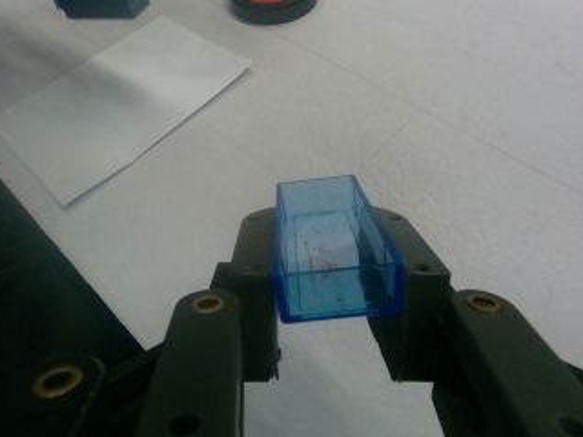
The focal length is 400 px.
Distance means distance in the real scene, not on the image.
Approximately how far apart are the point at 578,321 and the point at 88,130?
282 millimetres

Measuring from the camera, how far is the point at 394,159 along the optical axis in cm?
22.1

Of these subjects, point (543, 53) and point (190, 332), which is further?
point (543, 53)

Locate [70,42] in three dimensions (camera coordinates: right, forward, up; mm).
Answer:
(-168, 295, 133)

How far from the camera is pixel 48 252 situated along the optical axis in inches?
8.31

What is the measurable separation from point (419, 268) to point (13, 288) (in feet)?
0.693

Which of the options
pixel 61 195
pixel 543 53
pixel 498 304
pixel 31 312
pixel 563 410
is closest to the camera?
pixel 563 410

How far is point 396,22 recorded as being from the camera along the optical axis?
0.281 m

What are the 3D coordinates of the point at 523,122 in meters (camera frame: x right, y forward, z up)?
(0.133, 0.227, 0.055)

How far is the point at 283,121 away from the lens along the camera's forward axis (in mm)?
240

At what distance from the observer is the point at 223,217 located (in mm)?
209

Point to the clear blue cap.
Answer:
(334, 248)

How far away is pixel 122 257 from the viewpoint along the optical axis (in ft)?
0.660

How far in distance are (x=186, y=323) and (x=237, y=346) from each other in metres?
0.011

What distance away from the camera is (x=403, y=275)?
0.245 feet

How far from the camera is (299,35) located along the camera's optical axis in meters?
0.280

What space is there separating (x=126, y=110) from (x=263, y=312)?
0.726 feet

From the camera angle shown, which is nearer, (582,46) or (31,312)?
(31,312)
